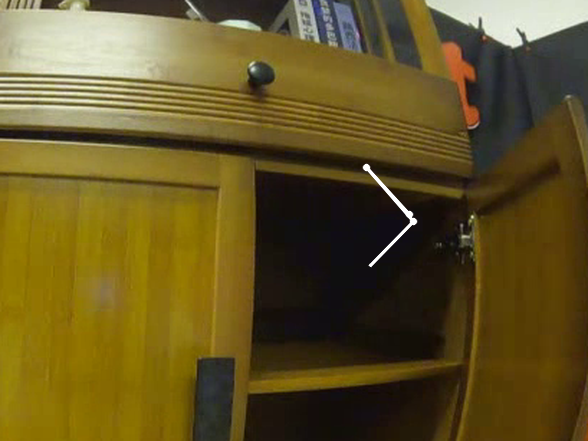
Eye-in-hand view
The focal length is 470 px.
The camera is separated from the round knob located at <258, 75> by 15.7 inches.
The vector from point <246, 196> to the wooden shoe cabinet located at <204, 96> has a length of 4.2 inches.
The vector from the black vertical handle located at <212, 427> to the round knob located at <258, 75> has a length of 13.3 inches.
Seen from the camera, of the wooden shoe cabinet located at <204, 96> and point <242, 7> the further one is point <242, 7>.
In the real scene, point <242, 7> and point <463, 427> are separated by 35.6 inches, point to point.
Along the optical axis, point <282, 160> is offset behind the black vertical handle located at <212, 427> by 4.1 inches.
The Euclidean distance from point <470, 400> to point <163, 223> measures 15.6 inches.
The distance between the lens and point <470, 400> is 18.0 inches.
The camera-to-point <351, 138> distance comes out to 17.5 inches.
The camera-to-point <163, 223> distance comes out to 13.8 inches.
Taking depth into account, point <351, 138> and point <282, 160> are 3.1 inches apart.
